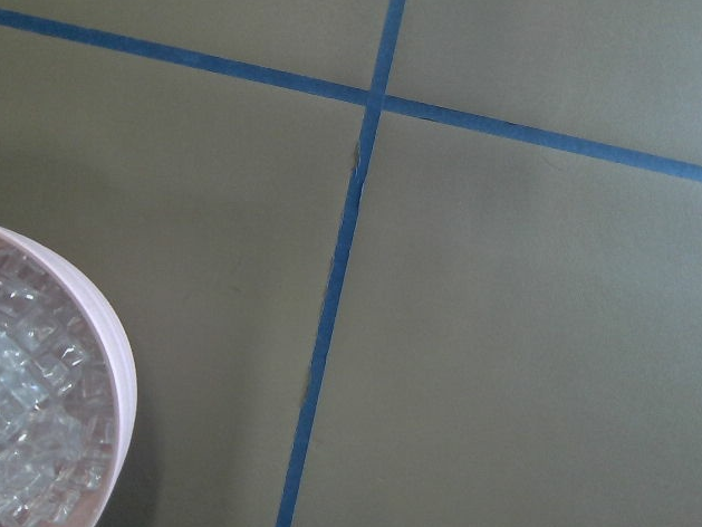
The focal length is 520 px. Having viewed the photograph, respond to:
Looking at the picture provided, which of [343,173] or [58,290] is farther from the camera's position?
[343,173]

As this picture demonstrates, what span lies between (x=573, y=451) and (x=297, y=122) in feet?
0.94

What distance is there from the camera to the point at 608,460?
1.150ft

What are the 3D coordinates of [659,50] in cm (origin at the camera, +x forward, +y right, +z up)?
(33.7, 20.3, 14.0)

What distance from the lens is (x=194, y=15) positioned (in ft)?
1.08

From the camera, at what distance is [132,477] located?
1.122 feet

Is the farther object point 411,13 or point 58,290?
point 411,13

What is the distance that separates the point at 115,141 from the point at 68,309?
11.4 centimetres

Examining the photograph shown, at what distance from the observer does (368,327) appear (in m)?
0.34

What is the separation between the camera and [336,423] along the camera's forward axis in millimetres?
344

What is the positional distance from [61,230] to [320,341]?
0.18m

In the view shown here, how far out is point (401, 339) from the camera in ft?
1.12

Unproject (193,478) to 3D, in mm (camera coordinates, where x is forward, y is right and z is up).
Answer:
(343, -104, -143)

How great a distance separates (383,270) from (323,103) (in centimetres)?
11.6

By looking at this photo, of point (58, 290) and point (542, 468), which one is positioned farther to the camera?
point (542, 468)

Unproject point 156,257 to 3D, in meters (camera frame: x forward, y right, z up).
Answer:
(0.336, -0.126, 0.004)

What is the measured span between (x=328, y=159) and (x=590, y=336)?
0.694ft

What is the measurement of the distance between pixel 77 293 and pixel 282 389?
5.77 inches

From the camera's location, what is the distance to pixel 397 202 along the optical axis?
0.34 meters

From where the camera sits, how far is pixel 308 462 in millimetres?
345

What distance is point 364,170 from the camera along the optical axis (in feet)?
1.10
